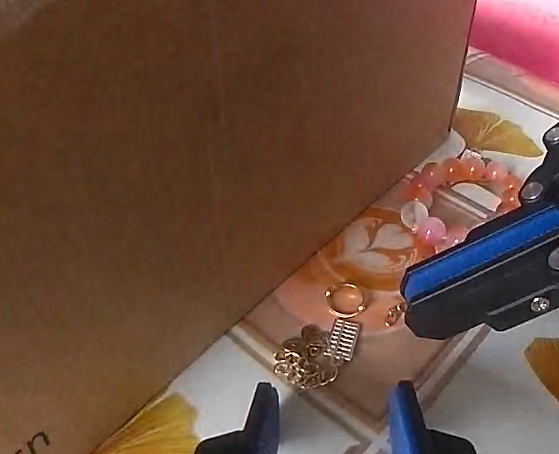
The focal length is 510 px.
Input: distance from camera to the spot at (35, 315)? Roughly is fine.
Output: About 9 cm.
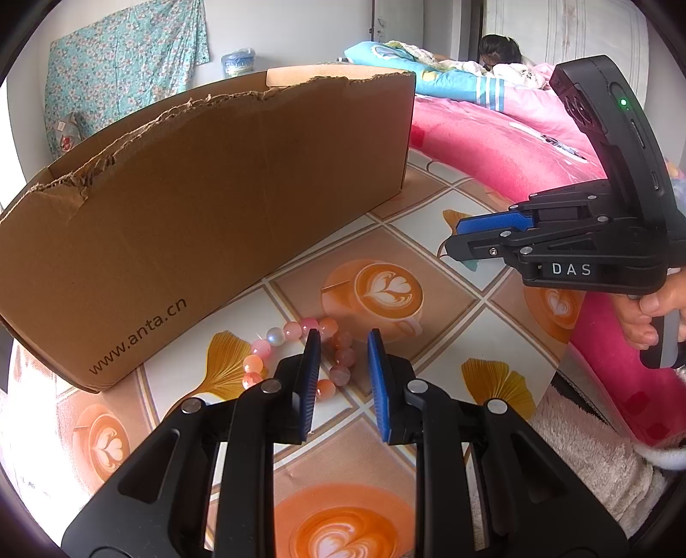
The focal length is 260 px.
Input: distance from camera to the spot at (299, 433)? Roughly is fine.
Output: About 6 cm.
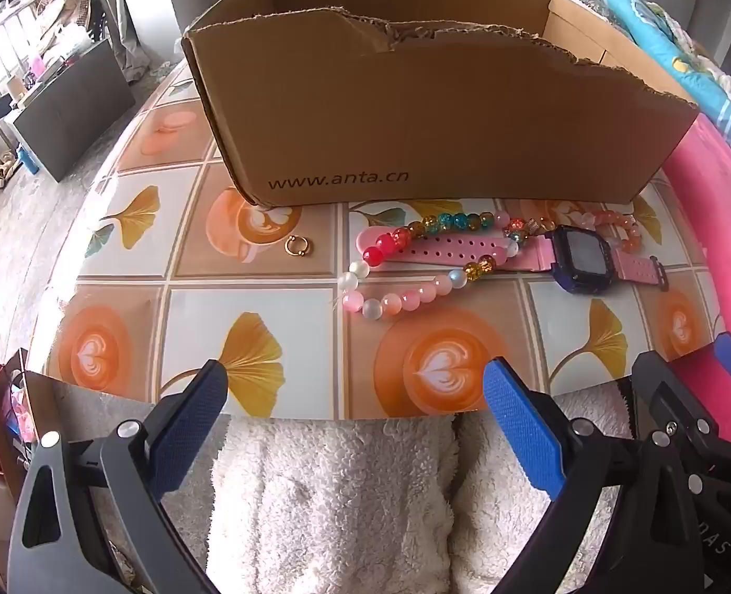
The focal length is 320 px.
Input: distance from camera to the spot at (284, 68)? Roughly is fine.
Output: About 10 cm.
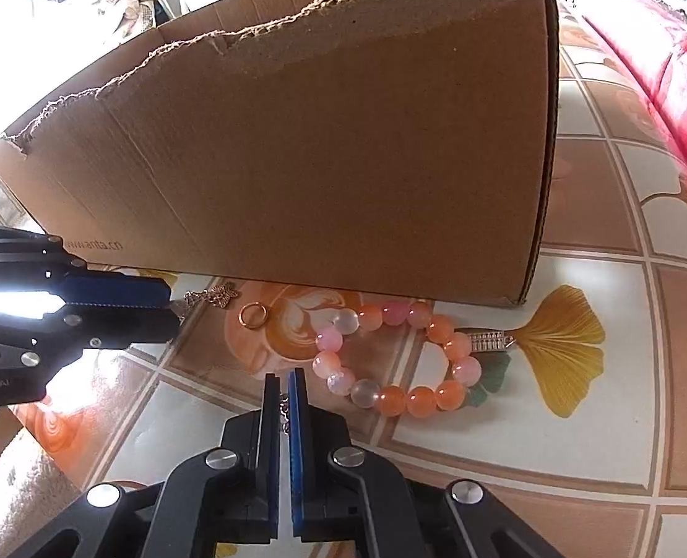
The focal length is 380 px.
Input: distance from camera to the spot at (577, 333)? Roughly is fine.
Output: About 12 cm.
